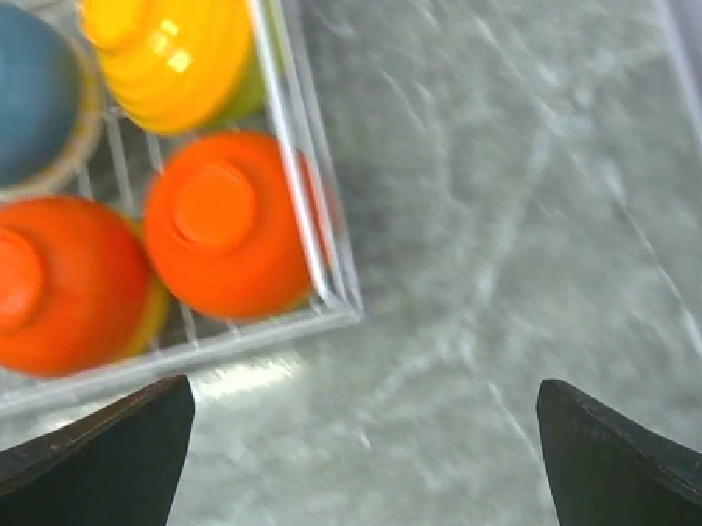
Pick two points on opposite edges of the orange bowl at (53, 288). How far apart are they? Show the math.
Physical size: about 9.8 cm
Edges: (29, 199), (77, 370)
Size in pixels = sqrt((77 - 29)^2 + (370 - 199)^2) = 178 px
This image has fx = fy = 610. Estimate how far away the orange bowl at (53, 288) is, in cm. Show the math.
Depth = focal length * physical size / size in pixels = 610 * 9.8 / 178 = 33.6 cm
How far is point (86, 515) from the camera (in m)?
0.10
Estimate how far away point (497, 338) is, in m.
0.40
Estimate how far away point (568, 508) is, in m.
0.13
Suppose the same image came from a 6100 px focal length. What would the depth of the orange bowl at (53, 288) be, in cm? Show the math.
Depth = focal length * physical size / size in pixels = 6100 * 9.8 / 178 = 335.8 cm
